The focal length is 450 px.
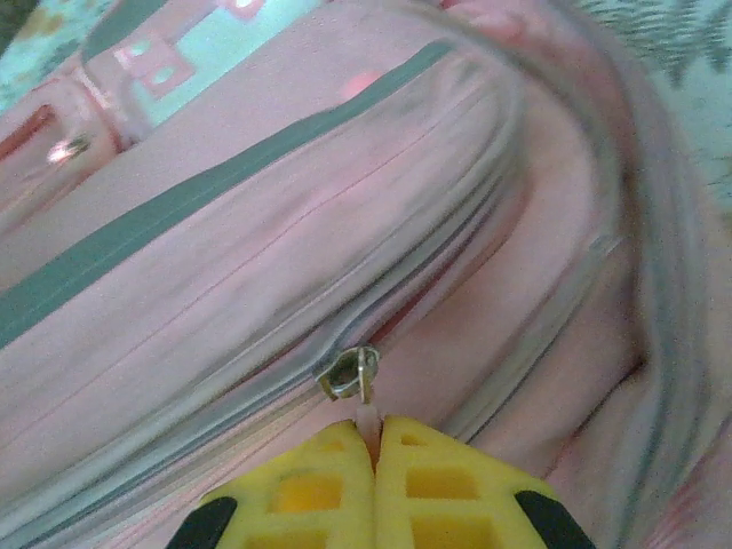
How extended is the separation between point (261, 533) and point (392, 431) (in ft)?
0.106

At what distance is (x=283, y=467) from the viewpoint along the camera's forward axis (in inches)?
2.82

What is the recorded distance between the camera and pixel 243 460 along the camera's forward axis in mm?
119

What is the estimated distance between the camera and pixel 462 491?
7.1cm

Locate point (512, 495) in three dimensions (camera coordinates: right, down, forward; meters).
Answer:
(0.020, 0.031, 0.062)

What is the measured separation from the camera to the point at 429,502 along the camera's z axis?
0.061 meters

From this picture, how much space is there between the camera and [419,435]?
82mm

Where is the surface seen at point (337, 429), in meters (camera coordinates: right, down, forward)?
(-0.006, 0.030, 0.085)

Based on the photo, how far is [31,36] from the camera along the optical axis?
0.468m

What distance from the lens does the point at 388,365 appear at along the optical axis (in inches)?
4.91

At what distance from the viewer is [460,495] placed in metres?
0.071

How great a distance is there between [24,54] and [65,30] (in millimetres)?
57

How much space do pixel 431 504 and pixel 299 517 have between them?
18 mm

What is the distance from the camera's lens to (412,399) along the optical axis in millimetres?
122

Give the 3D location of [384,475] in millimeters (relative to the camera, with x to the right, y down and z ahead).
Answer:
(2, 31, 68)

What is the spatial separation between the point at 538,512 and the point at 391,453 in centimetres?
2.5
